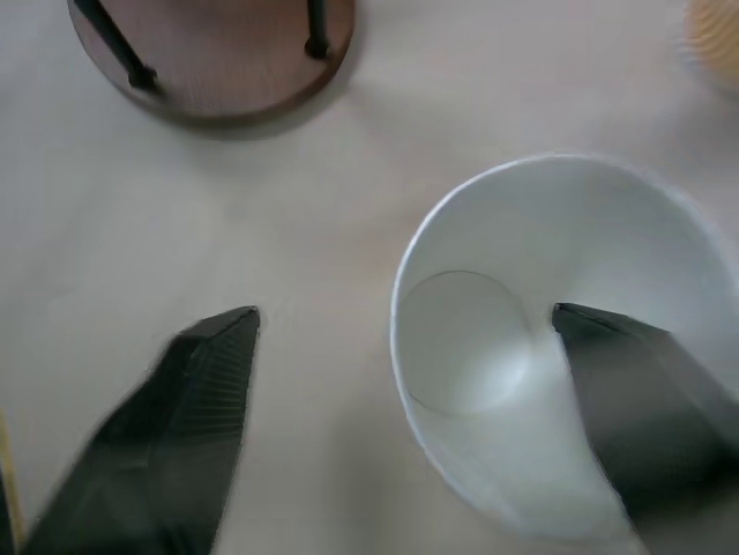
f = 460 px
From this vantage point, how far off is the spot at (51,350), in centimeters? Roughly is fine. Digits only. 16
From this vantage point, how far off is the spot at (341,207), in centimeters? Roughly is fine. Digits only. 17
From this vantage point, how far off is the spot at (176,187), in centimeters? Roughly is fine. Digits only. 17
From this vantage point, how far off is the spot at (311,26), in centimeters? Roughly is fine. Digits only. 16
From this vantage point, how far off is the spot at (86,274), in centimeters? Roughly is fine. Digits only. 16
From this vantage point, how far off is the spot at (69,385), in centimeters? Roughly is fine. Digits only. 15
